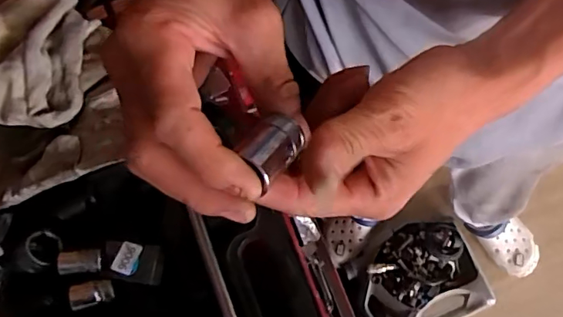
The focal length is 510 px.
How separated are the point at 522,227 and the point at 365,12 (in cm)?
100.3

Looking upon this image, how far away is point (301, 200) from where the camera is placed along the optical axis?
0.793 feet

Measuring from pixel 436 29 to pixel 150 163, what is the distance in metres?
0.219

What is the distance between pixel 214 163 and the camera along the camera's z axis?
21.3 centimetres

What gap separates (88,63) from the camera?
58.0 cm

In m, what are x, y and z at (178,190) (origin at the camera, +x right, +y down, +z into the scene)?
(-0.042, 0.014, 0.226)

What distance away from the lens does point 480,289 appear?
1.108m

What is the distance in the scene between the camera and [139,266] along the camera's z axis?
52.4cm

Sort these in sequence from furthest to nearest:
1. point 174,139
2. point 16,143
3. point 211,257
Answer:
point 16,143 → point 211,257 → point 174,139

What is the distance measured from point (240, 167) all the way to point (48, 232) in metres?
0.389

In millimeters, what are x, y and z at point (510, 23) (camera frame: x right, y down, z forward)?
(123, -72, 257)

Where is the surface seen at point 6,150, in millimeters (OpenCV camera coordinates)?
(-283, -8, 580)

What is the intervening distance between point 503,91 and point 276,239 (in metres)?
0.322

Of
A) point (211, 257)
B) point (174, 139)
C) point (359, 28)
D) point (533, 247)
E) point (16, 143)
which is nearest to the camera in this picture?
point (174, 139)

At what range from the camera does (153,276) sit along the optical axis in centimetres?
52.0

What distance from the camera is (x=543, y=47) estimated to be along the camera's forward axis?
244 millimetres

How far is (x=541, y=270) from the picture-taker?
1.204m

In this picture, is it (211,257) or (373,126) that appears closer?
(373,126)

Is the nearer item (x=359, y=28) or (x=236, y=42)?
(x=236, y=42)

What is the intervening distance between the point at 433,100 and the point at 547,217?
120.4 cm

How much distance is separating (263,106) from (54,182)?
368 mm

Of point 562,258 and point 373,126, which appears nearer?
point 373,126

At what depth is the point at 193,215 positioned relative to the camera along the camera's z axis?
53.1 centimetres
